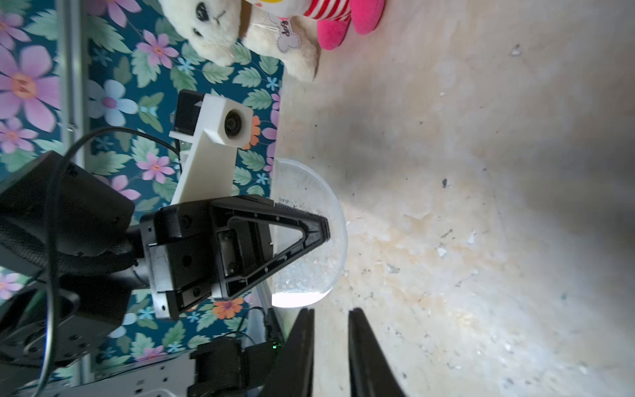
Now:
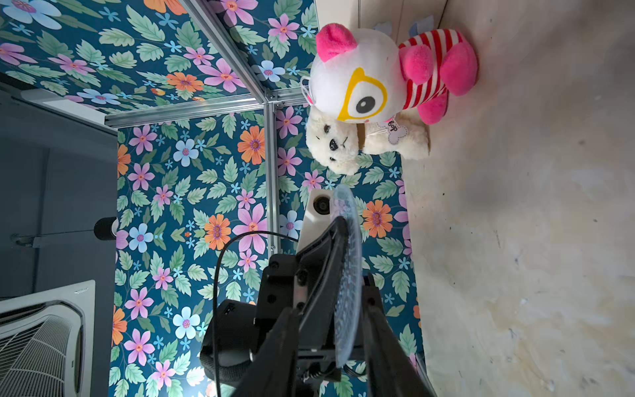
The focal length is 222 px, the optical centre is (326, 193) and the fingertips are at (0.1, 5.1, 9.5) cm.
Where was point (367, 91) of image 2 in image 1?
out of view
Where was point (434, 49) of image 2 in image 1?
out of view
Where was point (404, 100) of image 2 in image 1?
[308, 6]
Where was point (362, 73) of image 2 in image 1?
out of view
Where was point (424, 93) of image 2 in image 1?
[329, 9]
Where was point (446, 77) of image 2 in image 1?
[354, 5]
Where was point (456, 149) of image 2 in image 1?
[339, 87]
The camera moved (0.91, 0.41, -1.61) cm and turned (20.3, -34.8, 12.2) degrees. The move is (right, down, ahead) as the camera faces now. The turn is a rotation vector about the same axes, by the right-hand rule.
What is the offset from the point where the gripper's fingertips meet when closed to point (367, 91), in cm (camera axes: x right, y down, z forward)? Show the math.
Same point in image 1: out of view, so can't triangulate
Depth by eye ≈ 23.0 cm
Right of the camera ≈ 4.2 cm
Down from the camera ≈ -9.9 cm
Offset = (right, down, depth) - fingertips = (4.2, -9.9, 23.0) - (0.1, 5.1, 9.5) = (4.1, -15.0, 13.5) cm
Between the fingers? no
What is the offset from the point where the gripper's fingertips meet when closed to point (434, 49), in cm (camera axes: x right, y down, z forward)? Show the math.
Same point in image 1: out of view, so can't triangulate
Depth by eye ≈ 23.5 cm
Right of the camera ≈ 11.4 cm
Down from the camera ≈ -14.2 cm
Offset = (right, down, depth) - fingertips = (11.4, -14.2, 23.5) - (0.1, 5.1, 9.5) = (11.3, -19.3, 14.0) cm
Between the fingers? no
